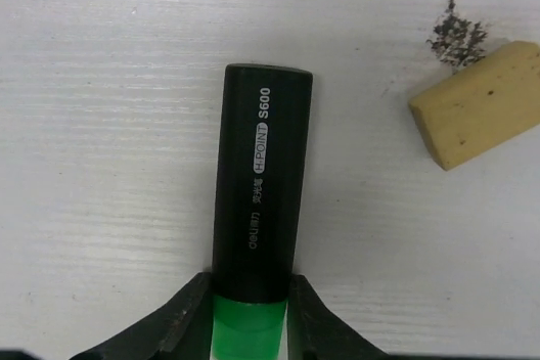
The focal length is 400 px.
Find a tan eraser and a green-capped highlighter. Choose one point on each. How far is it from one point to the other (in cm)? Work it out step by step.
Tan eraser: pixel (498, 97), depth ≈ 10.4 cm
Green-capped highlighter: pixel (266, 99), depth ≈ 10.8 cm
Difference in the image plane ≈ 6.1 cm
Depth difference = 10.8 - 10.4 = 0.4 cm
Straight-line distance = √(difference in the image plane² + depth difference²) = √(6.1² + 0.4²) = 6.1 cm
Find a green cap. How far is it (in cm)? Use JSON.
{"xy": [245, 327], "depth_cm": 13.7}
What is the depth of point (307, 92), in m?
0.11
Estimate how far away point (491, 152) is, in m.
0.12
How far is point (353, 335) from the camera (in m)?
0.09
